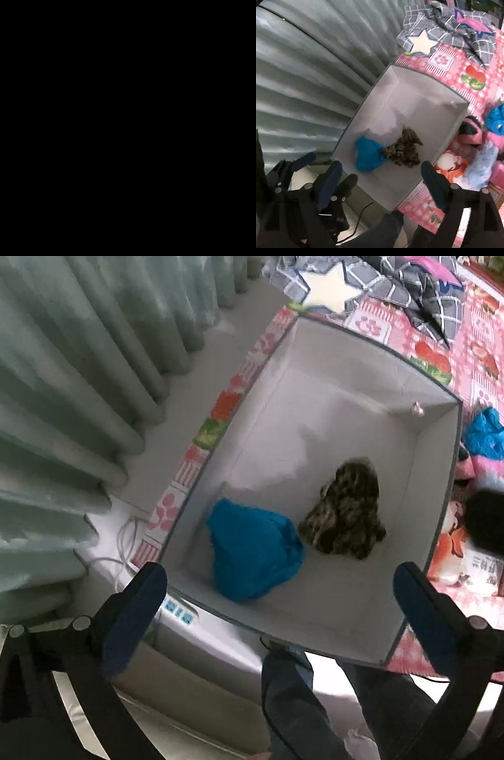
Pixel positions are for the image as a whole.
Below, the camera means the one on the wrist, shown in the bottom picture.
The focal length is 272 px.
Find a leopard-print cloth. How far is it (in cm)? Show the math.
Pixel: (345, 515)
Endpoints: (326, 554), (377, 475)
Apparent size = √((377 - 326)² + (554 - 475)²) = 94 px
True size ≈ 9.8 cm
Depth = focal length · true size / apparent size = 272 · 9.8 / 94 = 28.4 cm
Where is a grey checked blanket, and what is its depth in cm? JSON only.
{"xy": [400, 278], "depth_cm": 33.1}
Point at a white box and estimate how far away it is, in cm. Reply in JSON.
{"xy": [436, 469], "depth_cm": 25.2}
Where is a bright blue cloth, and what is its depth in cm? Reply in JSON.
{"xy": [252, 553], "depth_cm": 23.3}
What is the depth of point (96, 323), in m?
0.395
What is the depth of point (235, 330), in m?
0.980
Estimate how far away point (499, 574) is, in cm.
24.2
